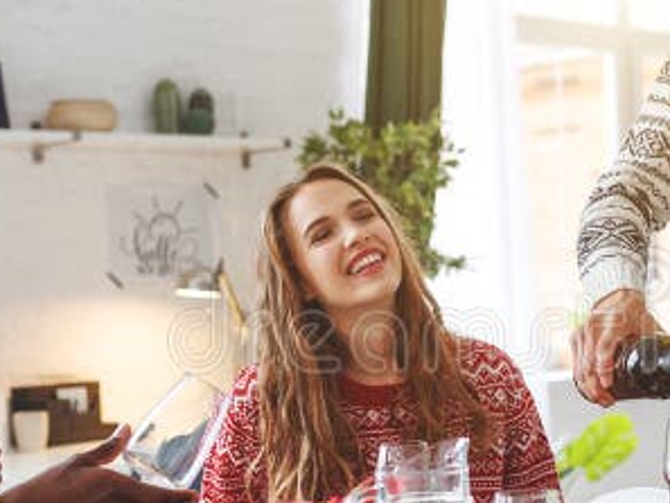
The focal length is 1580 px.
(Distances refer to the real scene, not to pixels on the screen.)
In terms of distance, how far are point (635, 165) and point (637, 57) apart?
4057 millimetres

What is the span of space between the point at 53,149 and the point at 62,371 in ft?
2.00

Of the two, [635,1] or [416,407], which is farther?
[635,1]

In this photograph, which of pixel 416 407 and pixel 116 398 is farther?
pixel 116 398

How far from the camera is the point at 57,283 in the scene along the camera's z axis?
4.48 meters

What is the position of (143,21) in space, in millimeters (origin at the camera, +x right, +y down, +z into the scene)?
(-550, -666, 4699)

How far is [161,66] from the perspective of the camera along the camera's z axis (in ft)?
15.5

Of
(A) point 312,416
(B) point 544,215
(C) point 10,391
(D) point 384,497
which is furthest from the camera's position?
(B) point 544,215

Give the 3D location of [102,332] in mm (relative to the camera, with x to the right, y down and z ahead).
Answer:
(-653, 232, 4567)

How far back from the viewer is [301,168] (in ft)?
16.1

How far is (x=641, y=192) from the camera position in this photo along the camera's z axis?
2.23 meters

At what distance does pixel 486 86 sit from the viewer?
5.37 m

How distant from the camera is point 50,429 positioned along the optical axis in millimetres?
4238

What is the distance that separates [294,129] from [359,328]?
265 centimetres

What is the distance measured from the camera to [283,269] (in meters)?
2.53

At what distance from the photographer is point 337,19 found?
5198 mm

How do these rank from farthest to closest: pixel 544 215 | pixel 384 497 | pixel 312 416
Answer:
1. pixel 544 215
2. pixel 312 416
3. pixel 384 497

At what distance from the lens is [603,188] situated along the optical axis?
2.23 m

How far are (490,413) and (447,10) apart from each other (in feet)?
10.4

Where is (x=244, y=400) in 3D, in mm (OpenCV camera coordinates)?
(-134, 224, 2396)

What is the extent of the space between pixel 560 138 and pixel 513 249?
730 millimetres

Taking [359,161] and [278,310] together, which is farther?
[359,161]

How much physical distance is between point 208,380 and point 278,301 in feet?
7.09
